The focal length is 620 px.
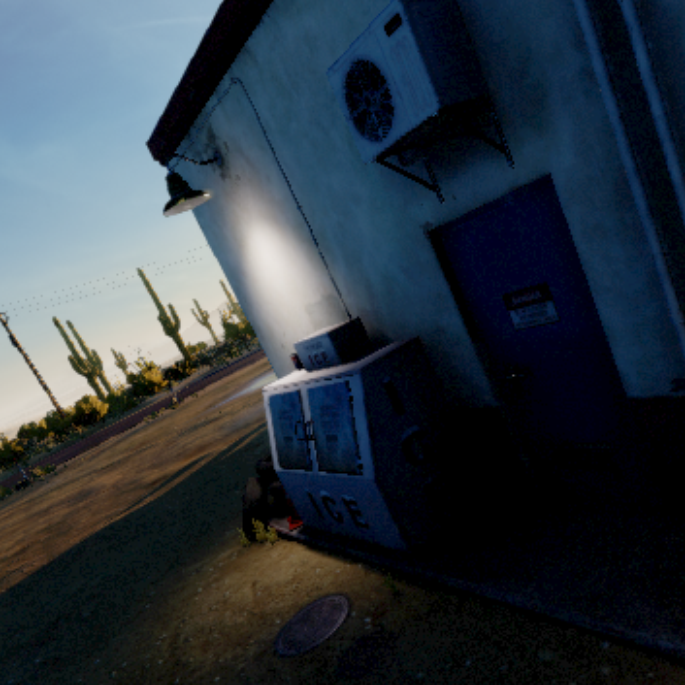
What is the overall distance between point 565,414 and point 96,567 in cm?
856

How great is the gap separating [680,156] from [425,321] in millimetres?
2316

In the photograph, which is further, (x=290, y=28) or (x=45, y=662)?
(x=45, y=662)

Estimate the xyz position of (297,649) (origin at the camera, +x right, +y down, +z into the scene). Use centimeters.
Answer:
(-33, 230, 443)

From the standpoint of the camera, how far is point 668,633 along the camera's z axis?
8.68 ft

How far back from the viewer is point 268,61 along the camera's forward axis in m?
5.13

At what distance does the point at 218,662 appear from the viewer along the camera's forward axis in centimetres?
487

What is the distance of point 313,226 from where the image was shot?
18.3ft

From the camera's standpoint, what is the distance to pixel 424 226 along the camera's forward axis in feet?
14.5

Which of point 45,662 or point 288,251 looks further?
point 45,662

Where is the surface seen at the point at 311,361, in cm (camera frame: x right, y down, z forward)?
(-25, 21, 580)

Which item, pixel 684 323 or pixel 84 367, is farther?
pixel 84 367

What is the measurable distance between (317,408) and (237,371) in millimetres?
27328

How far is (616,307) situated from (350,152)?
7.56ft

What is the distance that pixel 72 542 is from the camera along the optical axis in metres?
12.5

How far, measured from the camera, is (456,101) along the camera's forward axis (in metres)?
3.39

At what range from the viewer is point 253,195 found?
6.21 metres

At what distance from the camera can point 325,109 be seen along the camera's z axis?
4.81 meters

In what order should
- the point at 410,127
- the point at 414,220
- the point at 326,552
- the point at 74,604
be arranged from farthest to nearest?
the point at 74,604
the point at 326,552
the point at 414,220
the point at 410,127

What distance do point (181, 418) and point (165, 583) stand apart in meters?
17.1

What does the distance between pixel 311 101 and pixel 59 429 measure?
40.4 metres

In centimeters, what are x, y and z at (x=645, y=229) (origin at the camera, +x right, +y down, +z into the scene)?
(146, -53, 294)

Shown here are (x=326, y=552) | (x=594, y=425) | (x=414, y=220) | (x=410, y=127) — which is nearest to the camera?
(x=410, y=127)
